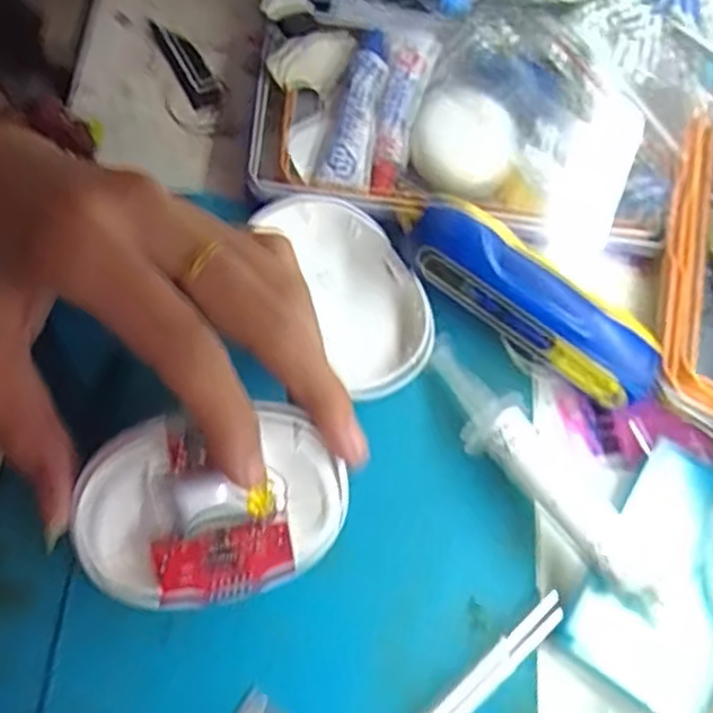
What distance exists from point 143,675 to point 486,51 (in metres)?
0.304

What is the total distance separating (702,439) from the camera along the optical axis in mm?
301

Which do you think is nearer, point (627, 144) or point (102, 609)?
point (102, 609)

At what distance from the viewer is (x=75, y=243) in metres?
0.217

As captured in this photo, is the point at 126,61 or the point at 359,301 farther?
the point at 126,61

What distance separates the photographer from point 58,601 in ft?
0.846

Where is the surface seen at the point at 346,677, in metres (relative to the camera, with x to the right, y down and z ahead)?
(-0.003, 0.111, 0.263)

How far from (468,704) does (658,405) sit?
0.136 meters

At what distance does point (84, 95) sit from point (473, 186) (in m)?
0.181

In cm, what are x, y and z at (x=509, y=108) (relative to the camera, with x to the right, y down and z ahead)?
(6.9, -11.2, 34.5)

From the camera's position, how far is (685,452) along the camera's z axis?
299 mm

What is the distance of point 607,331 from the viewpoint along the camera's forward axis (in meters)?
0.291

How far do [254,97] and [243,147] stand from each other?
0.97 inches

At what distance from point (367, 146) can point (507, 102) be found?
0.068 m

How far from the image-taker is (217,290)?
0.778ft

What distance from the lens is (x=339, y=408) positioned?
24.3 centimetres

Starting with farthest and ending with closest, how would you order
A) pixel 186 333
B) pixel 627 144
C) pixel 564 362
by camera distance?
pixel 627 144 > pixel 564 362 > pixel 186 333

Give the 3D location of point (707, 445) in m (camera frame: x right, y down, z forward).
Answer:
(0.138, 0.035, 0.300)

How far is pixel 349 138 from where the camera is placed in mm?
335

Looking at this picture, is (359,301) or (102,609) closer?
(102,609)

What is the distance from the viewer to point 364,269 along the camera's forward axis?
1.052ft

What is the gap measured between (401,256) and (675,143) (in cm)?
13.7

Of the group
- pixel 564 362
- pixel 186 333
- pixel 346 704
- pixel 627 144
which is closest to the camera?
pixel 186 333
